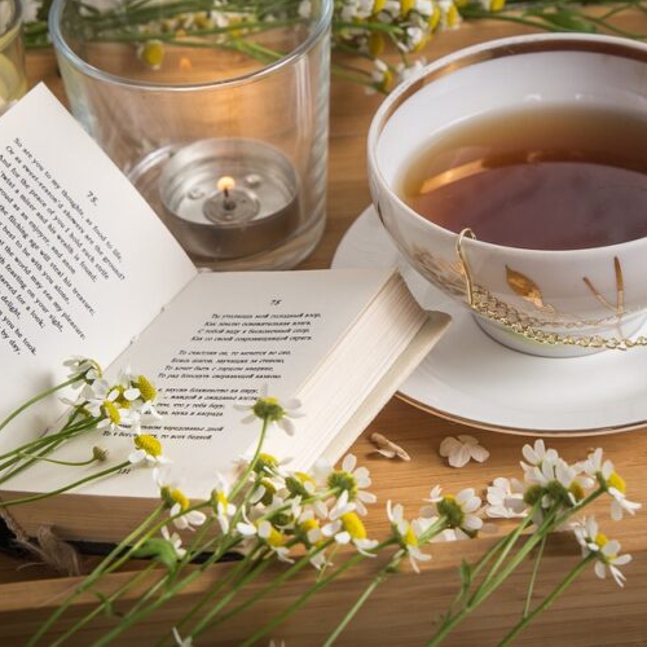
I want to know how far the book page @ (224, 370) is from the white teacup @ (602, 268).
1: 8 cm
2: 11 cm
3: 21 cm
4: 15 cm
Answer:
2
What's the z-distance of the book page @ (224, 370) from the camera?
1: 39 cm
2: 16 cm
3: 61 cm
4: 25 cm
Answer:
3
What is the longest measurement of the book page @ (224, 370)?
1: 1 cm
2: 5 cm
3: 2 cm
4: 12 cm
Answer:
4
